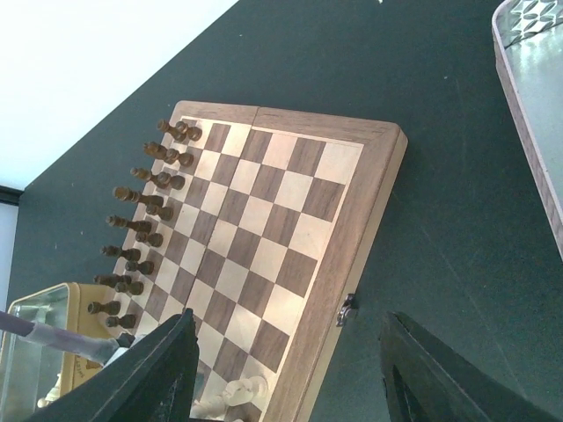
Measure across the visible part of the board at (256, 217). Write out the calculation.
Real span ≈ 24.3 cm
Endpoints: (201, 370), (295, 111)
Apparent span = sqrt((295 - 201)^2 + (370 - 111)^2) = 276 px
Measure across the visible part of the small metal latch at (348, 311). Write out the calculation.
Real span ≈ 2.2 cm
Endpoints: (341, 326), (354, 299)
Apparent span = sqrt((354 - 341)^2 + (326 - 299)^2) = 30 px
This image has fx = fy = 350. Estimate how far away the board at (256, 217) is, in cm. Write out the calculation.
Depth = focal length * real span / apparent span = 350 * 24.3 / 276 = 30.8 cm
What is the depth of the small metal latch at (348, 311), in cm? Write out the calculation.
Depth = focal length * real span / apparent span = 350 * 2.2 / 30 = 25.7 cm
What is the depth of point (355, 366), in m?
0.25
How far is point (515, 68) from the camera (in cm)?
23.2
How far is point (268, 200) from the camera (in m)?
0.30
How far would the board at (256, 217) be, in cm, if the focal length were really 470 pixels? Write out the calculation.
Depth = focal length * real span / apparent span = 470 * 24.3 / 276 = 41.4 cm
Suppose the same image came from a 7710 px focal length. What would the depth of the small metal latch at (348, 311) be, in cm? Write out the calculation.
Depth = focal length * real span / apparent span = 7710 * 2.2 / 30 = 565.4 cm
